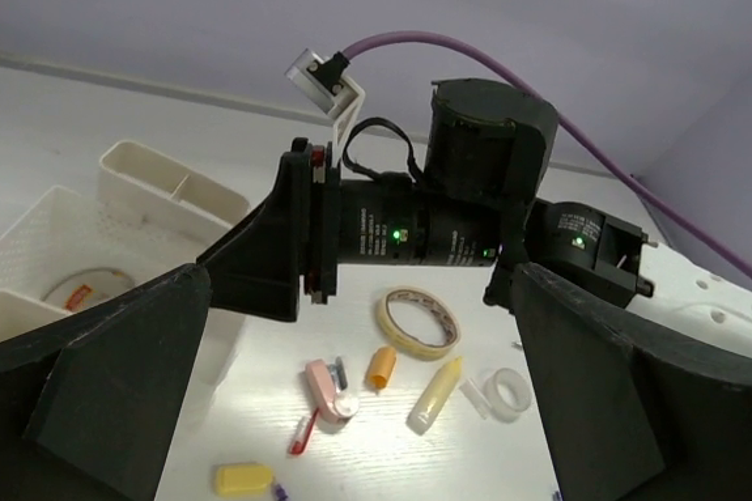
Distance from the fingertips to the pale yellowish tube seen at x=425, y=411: 43 centimetres.
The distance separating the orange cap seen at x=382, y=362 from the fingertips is 41 centimetres.
